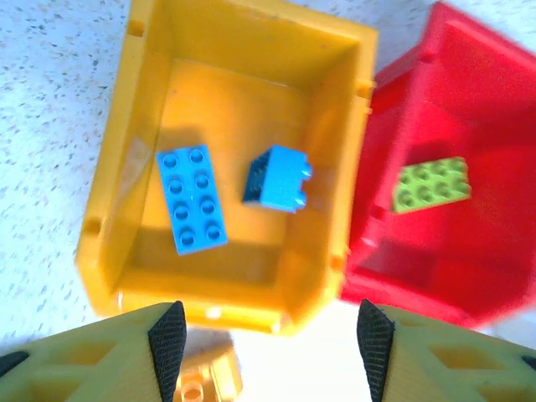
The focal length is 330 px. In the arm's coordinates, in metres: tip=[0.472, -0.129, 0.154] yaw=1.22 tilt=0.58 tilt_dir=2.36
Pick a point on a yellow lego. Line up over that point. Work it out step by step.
Yellow lego: at (201, 381)
Going straight down, the gripper lands at: (222, 260)
Gap right in the picture: about -0.014 m
Gap up in the picture: about -0.073 m
Picture right, in the arm's axes = (cos(yaw), sin(yaw)) = (cos(1.22), sin(1.22)) = (0.344, 0.939)
Picture up, in the arm's axes = (-sin(yaw), cos(yaw)) = (-0.939, 0.344)
Move = gap right * picture right + gap up * picture up = -0.014 * (0.344, 0.939) + (-0.073) * (-0.939, 0.344) = (0.064, -0.038) m
Goal = tip + move = (0.472, -0.129) + (0.064, -0.038) = (0.536, -0.167) m
Length of the move = sqrt(0.064^2 + (-0.038)^2) = 0.074 m
Lined up before the move (within 0.02 m)? 0.074 >= 0.02, so no
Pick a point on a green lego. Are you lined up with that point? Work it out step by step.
Green lego: at (431, 184)
Going straight down, the gripper lands at: (222, 260)
Gap right in the picture: about 0.150 m
Gap up in the picture: about 0.053 m
Picture right, in the arm's axes = (cos(yaw), sin(yaw)) = (cos(1.22), sin(1.22)) = (0.344, 0.939)
Picture up, in the arm's axes = (-sin(yaw), cos(yaw)) = (-0.939, 0.344)
Move = gap right * picture right + gap up * picture up = 0.150 * (0.344, 0.939) + 0.053 * (-0.939, 0.344) = (0.002, 0.159) m
Goal = tip + move = (0.472, -0.129) + (0.002, 0.159) = (0.474, 0.030) m
Length of the move = sqrt(0.002^2 + 0.159^2) = 0.159 m
Lined up (within 0.02 m)? 0.159 >= 0.02, so no
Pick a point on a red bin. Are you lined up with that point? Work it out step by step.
Red bin: at (493, 91)
Going straight down, the gripper lands at: (222, 260)
Gap right in the picture: about 0.178 m
Gap up in the picture: about 0.114 m
Picture right, in the arm's axes = (cos(yaw), sin(yaw)) = (cos(1.22), sin(1.22)) = (0.344, 0.939)
Picture up, in the arm's axes = (-sin(yaw), cos(yaw)) = (-0.939, 0.344)
Move = gap right * picture right + gap up * picture up = 0.178 * (0.344, 0.939) + 0.114 * (-0.939, 0.344) = (-0.046, 0.206) m
Goal = tip + move = (0.472, -0.129) + (-0.046, 0.206) = (0.426, 0.077) m
Length of the move = sqrt((-0.046)^2 + 0.206^2) = 0.211 m
Lined up (within 0.02 m)? 0.211 >= 0.02, so no
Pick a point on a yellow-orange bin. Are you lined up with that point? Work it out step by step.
Yellow-orange bin: at (113, 209)
Going straight down, the gripper lands at: (222, 260)
Gap right in the picture: about -0.056 m
Gap up in the picture: about 0.033 m
Picture right, in the arm's axes = (cos(yaw), sin(yaw)) = (cos(1.22), sin(1.22)) = (0.344, 0.939)
Picture up, in the arm's axes = (-sin(yaw), cos(yaw)) = (-0.939, 0.344)
Move = gap right * picture right + gap up * picture up = -0.056 * (0.344, 0.939) + 0.033 * (-0.939, 0.344) = (-0.050, -0.041) m
Goal = tip + move = (0.472, -0.129) + (-0.050, -0.041) = (0.422, -0.170) m
Length of the move = sqrt((-0.050)^2 + (-0.041)^2) = 0.065 m
Lined up (within 0.02 m)? 0.065 >= 0.02, so no
